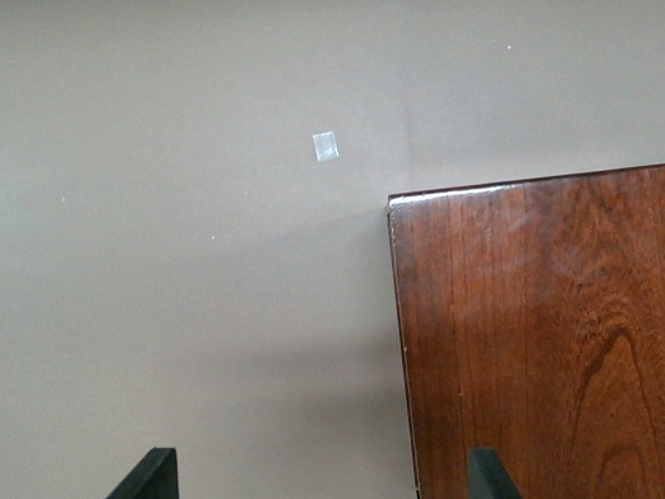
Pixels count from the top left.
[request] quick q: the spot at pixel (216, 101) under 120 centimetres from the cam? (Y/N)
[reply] Y
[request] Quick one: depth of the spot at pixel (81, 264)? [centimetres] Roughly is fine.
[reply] 59
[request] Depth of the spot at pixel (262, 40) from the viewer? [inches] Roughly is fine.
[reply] 22
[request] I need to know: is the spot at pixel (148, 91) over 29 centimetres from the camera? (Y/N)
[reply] Y
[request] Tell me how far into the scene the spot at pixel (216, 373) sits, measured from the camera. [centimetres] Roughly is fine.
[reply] 59
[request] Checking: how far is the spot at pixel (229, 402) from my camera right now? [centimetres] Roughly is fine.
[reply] 59
